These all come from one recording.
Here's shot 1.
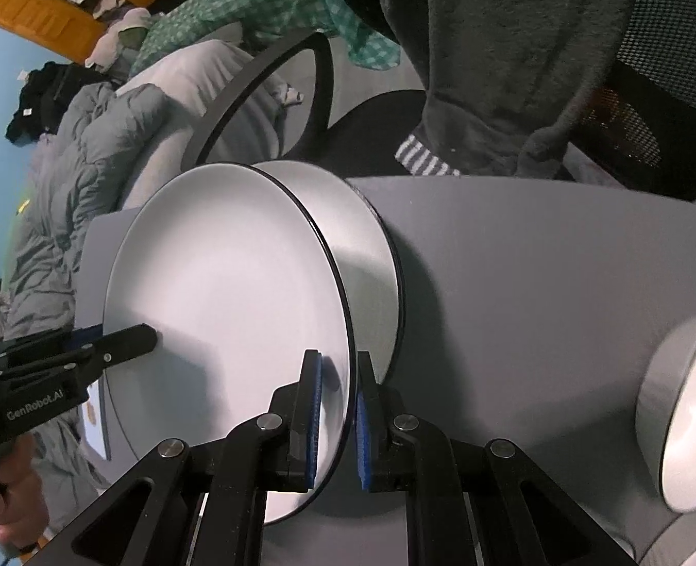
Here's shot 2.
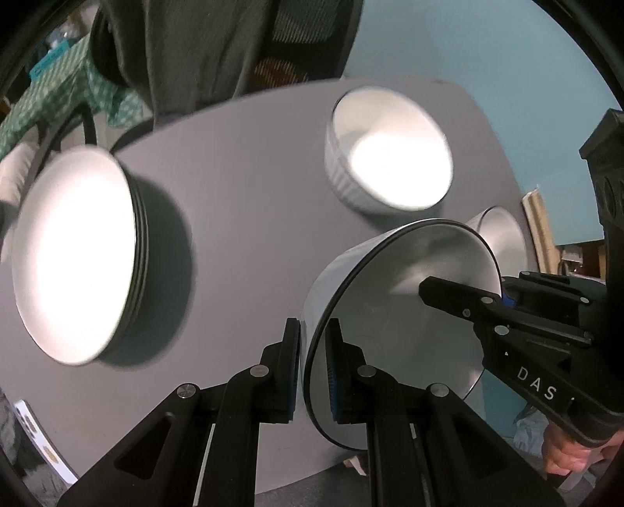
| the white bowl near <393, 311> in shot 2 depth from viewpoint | 5.4 inches. |
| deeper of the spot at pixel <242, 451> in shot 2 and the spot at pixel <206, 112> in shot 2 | The spot at pixel <206, 112> in shot 2. |
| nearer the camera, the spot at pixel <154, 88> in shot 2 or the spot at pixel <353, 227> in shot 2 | The spot at pixel <353, 227> in shot 2. |
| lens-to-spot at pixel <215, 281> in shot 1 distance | 6.1 inches. |
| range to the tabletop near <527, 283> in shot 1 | 5.9 inches. |
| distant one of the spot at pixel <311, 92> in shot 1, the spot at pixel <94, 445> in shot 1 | The spot at pixel <311, 92> in shot 1. |
